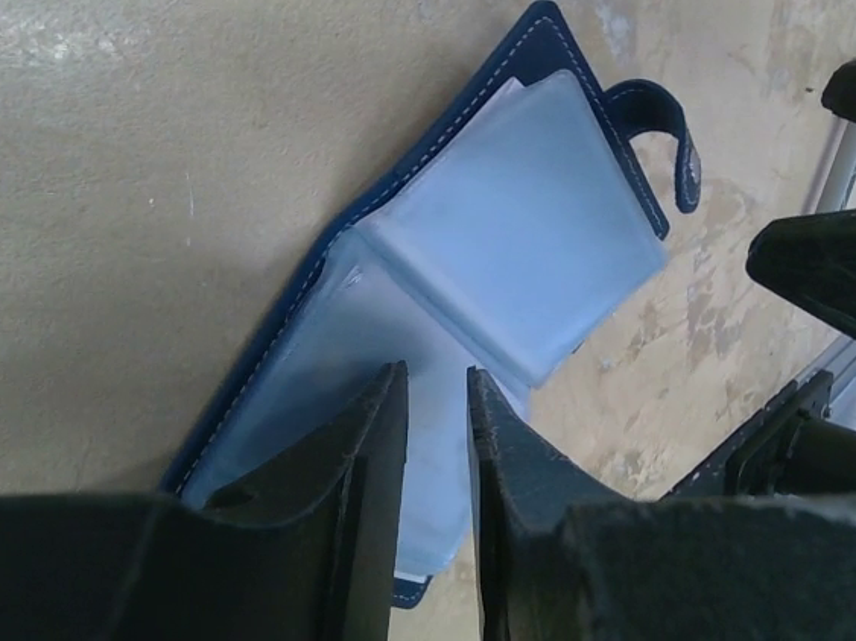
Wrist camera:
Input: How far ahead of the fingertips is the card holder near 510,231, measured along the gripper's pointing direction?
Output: 1.3 inches
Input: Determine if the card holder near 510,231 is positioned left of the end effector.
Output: no
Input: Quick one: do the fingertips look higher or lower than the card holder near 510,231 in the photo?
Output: lower
